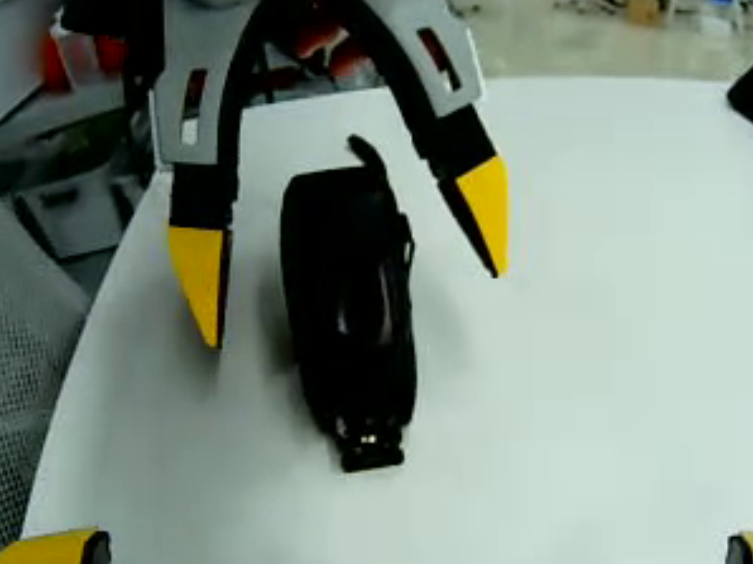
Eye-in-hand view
Operator: What is the length of the tape measure at its widest or tallest, whichever is longer, in centimeters? Roughly is fine. Leave out the unit.
Robot: 12
Operator: Report the depth value at the tape measure. (Unit: centimeters) Roughly is fine. Leave out the unit.
Robot: 19
